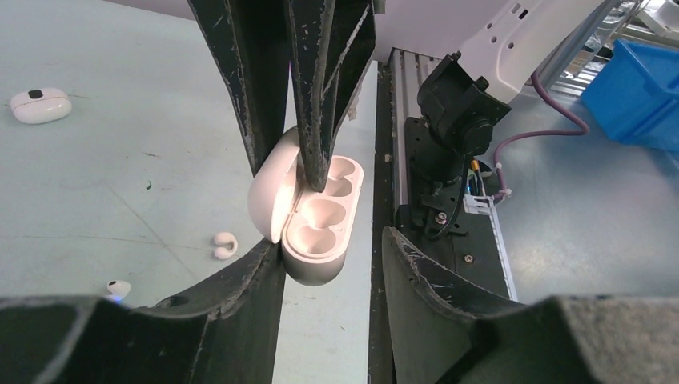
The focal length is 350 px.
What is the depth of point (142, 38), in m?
0.54
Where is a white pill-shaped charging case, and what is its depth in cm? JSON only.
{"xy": [303, 218], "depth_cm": 12.8}
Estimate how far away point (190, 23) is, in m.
0.59
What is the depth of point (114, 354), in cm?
4.0
